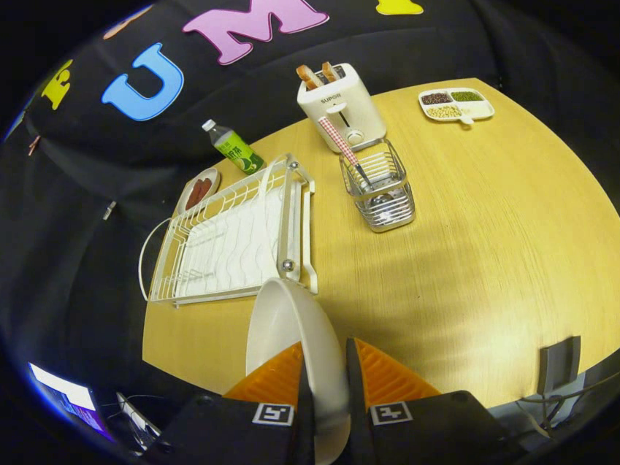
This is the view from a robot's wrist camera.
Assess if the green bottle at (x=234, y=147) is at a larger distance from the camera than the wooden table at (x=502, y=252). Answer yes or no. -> Yes
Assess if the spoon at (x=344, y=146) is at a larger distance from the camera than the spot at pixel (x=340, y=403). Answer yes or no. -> Yes
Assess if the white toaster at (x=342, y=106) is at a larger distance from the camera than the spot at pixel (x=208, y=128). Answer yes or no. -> No
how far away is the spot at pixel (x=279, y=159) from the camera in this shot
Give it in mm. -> It's 385 millimetres away.
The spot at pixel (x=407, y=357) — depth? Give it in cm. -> Roughly 22.1 centimetres from the viewpoint.
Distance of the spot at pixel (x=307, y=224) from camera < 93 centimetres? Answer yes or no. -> Yes
